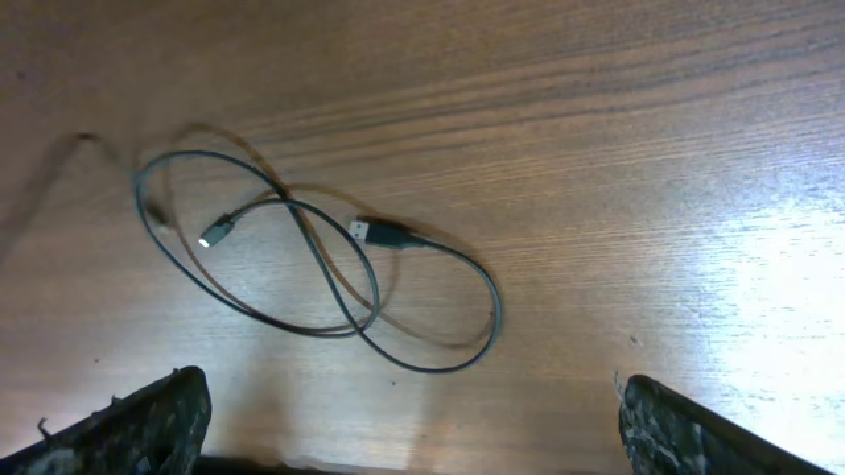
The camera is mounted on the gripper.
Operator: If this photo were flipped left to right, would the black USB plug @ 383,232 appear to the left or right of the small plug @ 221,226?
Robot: left
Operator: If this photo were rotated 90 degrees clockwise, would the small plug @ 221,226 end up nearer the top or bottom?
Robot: top
